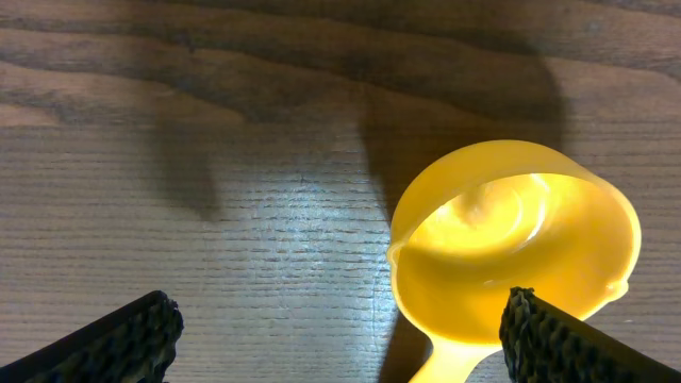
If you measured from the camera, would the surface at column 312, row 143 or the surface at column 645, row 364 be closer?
surface at column 645, row 364

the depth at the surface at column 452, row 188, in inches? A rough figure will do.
3

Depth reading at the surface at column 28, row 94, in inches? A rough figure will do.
4

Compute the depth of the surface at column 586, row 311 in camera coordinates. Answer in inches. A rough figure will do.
4

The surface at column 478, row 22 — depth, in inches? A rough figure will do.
4

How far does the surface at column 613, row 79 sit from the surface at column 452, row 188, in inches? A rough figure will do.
3

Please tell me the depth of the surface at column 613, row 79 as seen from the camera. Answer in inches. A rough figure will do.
4

